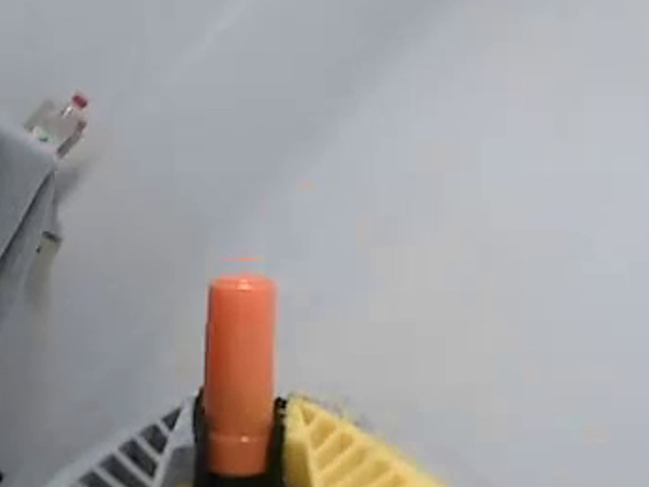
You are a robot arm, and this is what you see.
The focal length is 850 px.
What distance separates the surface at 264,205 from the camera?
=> Maybe 1.46 meters.
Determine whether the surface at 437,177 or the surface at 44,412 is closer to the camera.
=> The surface at 437,177.
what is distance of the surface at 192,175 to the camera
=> 1.57 meters.
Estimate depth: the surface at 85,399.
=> Around 1.49 meters.
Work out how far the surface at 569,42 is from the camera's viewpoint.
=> Its depth is about 1.17 meters.
